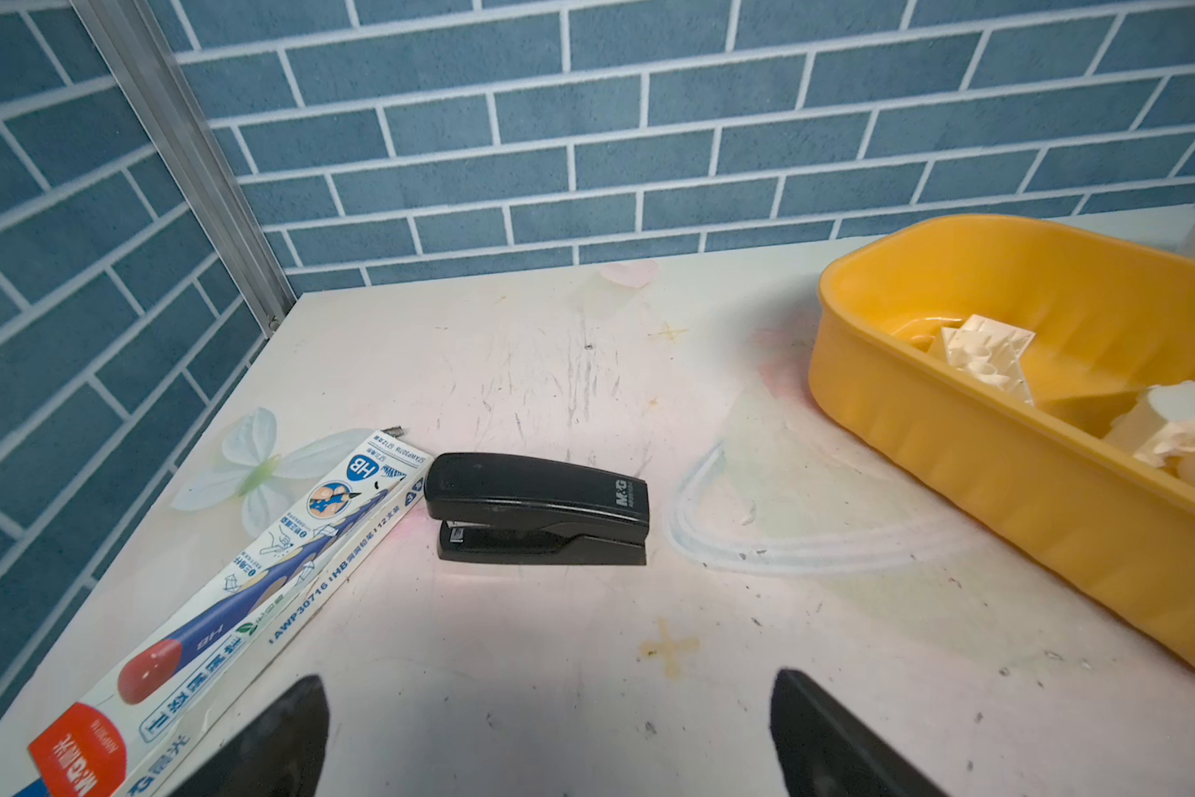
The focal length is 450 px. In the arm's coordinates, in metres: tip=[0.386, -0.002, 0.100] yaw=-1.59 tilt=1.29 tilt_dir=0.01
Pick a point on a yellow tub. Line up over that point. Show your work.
Yellow tub: pixel (907, 399)
Spot straight below the gripper: (568, 793)
Error right in the picture ≈ 0.163 m
Error up in the picture ≈ 0.124 m
Picture right, in the arm's axes = (cos(yaw), sin(yaw)) = (cos(-1.59), sin(-1.59)) = (-0.019, -1.000)
Picture up, in the arm's axes = (-sin(yaw), cos(yaw)) = (1.000, -0.019)
Move = error right × picture right + error up × picture up = 0.163 × (-0.019, -1.000) + 0.124 × (1.000, -0.019) = (0.121, -0.165) m
New position = tip + move = (0.386, -0.002) + (0.121, -0.165) = (0.507, -0.167) m
Length of the move = √(0.121² + (-0.165)²) = 0.205 m
Lined up to begin with (within 0.02 m)? 0.205 ≥ 0.02, so no
